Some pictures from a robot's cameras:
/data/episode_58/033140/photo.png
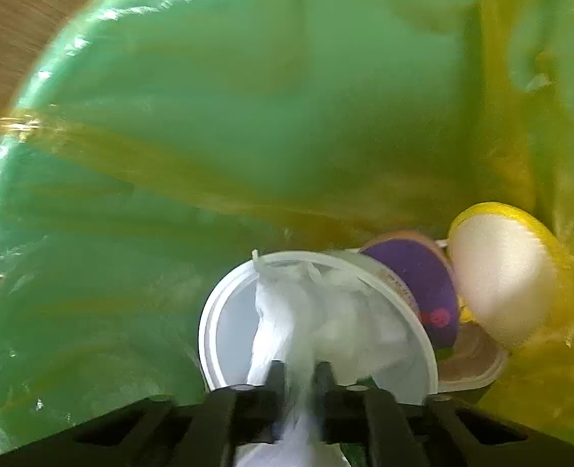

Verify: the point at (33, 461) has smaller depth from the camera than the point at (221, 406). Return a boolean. true
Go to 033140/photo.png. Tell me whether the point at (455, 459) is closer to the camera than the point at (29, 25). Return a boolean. true
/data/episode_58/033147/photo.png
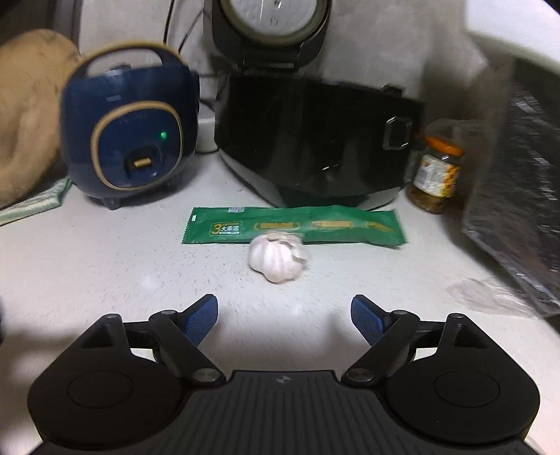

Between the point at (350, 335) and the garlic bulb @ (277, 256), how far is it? Close to 9.1 centimeters.
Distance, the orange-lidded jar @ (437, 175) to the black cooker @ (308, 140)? ~22.2 centimeters
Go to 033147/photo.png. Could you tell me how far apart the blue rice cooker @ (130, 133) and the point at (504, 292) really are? 48.8 centimeters
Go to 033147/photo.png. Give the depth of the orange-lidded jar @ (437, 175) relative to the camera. 34.0 centimeters, roughly.
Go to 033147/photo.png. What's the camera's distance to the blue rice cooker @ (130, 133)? About 24.1 centimeters.
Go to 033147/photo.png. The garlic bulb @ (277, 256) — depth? Somewhere near 22.1 centimeters.
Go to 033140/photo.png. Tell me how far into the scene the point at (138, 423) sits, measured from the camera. Close to 6.8 centimeters.
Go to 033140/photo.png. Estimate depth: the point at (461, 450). It's roughly 5.5 centimeters from the lens.
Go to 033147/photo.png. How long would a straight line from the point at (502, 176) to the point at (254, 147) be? About 30.3 centimeters.
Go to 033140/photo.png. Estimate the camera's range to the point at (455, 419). The point at (455, 419) sits about 6.6 centimeters away.
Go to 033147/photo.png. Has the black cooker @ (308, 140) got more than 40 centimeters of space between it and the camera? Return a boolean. false
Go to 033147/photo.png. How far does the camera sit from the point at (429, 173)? It's roughly 34.9 centimeters from the lens.
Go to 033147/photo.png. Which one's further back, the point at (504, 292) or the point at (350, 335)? The point at (504, 292) is deeper.
